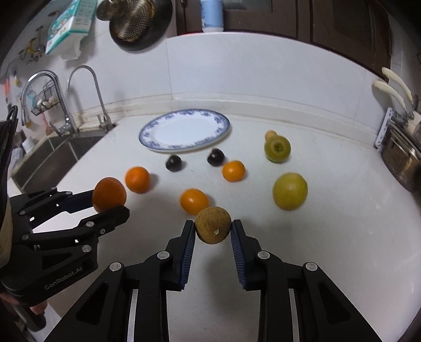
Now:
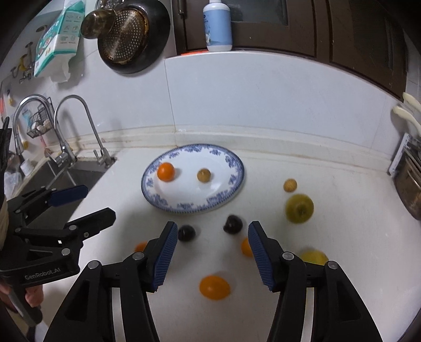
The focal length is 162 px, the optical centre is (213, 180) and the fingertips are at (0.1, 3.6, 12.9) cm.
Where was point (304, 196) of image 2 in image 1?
[281, 137]
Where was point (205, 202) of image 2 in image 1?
[193, 143]
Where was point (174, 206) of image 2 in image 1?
[165, 147]
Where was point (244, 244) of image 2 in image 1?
[224, 167]
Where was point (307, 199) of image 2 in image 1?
[283, 138]
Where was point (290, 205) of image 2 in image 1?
[267, 143]
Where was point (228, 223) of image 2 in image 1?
[211, 154]
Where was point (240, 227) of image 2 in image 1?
[222, 158]
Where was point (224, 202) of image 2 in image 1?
[209, 143]
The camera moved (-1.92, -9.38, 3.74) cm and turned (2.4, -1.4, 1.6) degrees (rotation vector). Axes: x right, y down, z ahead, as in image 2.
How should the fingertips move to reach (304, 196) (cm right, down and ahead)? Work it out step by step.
Match in image 1: (281, 137)
Lens distortion: too large to triangulate
Depth by eye ≈ 22.0 cm
Right of the camera ≈ 14.0 cm
Down from the camera ≈ 2.4 cm
Offset = (right, down, depth) - fingertips = (14.0, 2.4, 22.0) - (0.1, 3.6, 12.9) = (13.9, -1.2, 9.1) cm
Between the fingers? no
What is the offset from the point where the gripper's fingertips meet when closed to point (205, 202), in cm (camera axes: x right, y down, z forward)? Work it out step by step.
Match in image 1: (193, 143)
Lens distortion: small
Corrected for the turn = (193, 143) rotated by (-2.4, 1.4, -1.6) degrees = (196, 151)
Disparity in y = 151 - 202 = -51 px
Pixels from centre = 151 - 180 = -29 px
Depth = (focal length · move down - pixels from centre · move ahead) / disparity = (162 · (-9.38) - (-29) · 3.74) / (-51) = (-1519.56 - (-108.46)) / (-51) = -1411.1 / (-51) = 27.7 cm
Right of the camera = (x - centre x) · depth / focal length = (205 - 213) · 27.7 / 162 = -1.4 cm
Down from the camera = (y - centre y) · depth / focal length = (202 - 180) · 27.7 / 162 = 3.8 cm
Offset = (right, down, depth) - fingertips = (-1.4, 3.8, 27.7) - (0.1, 3.6, 12.9) = (-1.5, 0.2, 14.8) cm
Between the fingers? no
